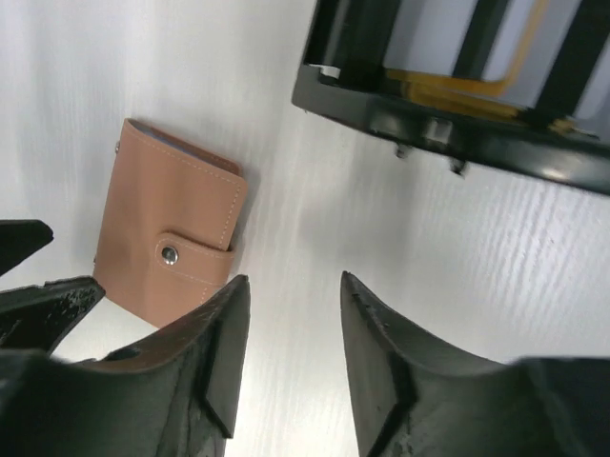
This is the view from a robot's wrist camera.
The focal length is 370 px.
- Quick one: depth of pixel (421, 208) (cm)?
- 16.6 cm
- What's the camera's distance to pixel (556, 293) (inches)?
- 6.1 in
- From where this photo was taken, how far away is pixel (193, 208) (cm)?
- 18.9 cm
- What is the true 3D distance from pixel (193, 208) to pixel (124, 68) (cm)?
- 8.8 cm
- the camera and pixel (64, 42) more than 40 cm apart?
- no
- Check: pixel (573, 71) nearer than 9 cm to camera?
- no
